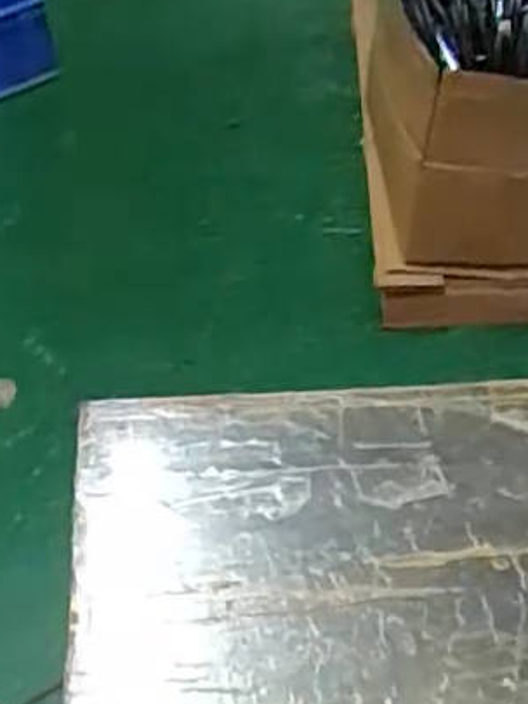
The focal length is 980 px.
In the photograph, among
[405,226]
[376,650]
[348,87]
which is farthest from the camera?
[348,87]

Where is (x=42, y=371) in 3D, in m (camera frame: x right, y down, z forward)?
(-0.364, 0.037, 1.666)

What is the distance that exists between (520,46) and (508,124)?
0.108m

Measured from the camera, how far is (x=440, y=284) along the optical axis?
1.565 meters

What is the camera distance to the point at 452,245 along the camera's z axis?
1523 millimetres

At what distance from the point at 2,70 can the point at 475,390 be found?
169.6 cm

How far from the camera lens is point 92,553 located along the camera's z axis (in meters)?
0.566

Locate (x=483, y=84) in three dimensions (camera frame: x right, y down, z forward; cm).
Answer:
(28.4, -33.9, 129.6)

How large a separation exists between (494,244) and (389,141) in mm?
225

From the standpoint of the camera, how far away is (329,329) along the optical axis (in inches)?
67.69

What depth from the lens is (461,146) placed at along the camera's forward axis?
1384 mm

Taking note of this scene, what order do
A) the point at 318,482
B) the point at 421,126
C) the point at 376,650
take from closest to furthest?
1. the point at 376,650
2. the point at 318,482
3. the point at 421,126

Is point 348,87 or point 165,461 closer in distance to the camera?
point 165,461

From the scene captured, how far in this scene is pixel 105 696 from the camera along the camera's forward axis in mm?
512

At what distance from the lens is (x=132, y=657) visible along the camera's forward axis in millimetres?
525

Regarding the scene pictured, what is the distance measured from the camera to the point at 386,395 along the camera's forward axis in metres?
0.629

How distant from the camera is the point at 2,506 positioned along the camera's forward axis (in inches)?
58.45

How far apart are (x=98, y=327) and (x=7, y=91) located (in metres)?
0.571

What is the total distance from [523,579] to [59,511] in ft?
3.383

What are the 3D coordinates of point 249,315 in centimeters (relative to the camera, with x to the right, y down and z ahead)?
(-2.5, -6.3, 183.4)

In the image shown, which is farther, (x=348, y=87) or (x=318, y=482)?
(x=348, y=87)

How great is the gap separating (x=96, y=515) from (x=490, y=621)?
23.9 cm

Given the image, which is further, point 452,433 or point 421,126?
point 421,126
